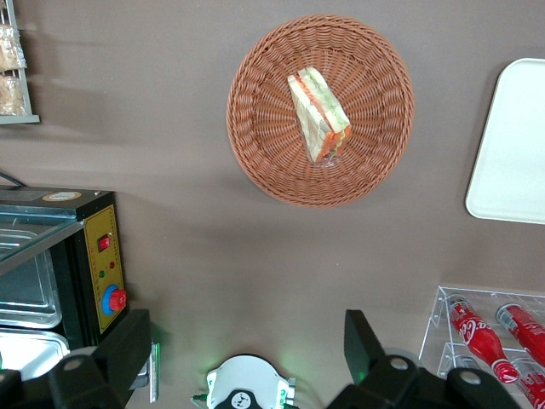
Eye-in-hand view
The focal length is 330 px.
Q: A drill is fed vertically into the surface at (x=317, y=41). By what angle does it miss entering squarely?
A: 54 deg
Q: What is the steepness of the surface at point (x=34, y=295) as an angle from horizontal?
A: 2 deg
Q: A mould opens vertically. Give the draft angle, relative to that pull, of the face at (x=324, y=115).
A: 43 deg
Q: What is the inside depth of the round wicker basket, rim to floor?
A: 5 cm
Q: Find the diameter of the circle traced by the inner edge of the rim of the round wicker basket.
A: 27 cm
